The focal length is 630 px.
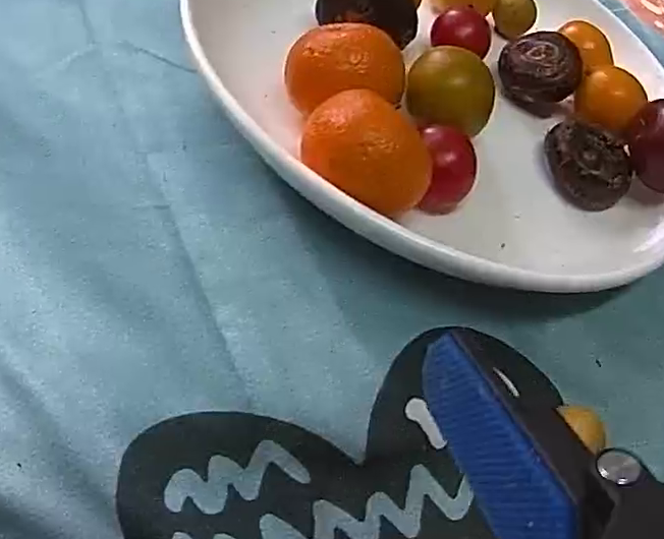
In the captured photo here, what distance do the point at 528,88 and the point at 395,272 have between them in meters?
0.122

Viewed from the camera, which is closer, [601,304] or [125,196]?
[125,196]

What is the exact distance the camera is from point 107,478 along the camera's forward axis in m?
0.157

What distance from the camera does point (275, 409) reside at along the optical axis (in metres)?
0.183

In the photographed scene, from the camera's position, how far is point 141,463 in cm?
16.2

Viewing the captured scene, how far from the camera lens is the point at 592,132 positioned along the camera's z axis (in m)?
0.257

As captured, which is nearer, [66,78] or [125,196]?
[125,196]

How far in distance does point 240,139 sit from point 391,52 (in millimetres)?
67

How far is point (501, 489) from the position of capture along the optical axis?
9.5cm

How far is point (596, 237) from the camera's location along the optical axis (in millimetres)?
253

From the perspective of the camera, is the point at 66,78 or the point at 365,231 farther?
the point at 66,78

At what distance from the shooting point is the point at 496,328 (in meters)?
0.221

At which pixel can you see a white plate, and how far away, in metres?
(258, 2), 0.275 metres

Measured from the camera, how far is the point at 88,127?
220 mm

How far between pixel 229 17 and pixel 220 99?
79 mm

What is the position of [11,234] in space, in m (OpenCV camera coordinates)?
(-0.105, -0.009, 0.187)

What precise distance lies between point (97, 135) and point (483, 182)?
0.155m

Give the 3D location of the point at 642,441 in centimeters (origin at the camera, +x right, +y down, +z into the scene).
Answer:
(11.9, 6.7, 20.9)
